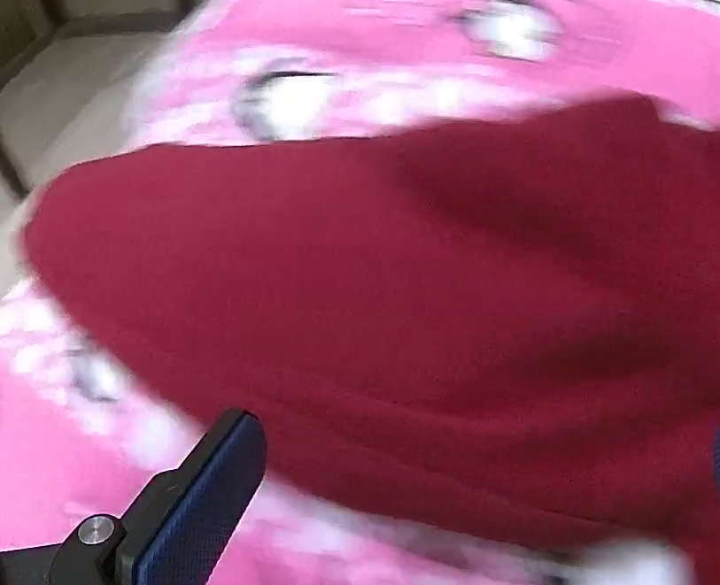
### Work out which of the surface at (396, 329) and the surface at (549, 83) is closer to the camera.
The surface at (396, 329).

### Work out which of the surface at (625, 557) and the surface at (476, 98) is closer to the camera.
The surface at (625, 557).

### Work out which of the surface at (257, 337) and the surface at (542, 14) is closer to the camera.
The surface at (257, 337).

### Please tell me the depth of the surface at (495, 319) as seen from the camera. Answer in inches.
5.5 inches.

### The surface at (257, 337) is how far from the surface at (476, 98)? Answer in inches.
4.9 inches.

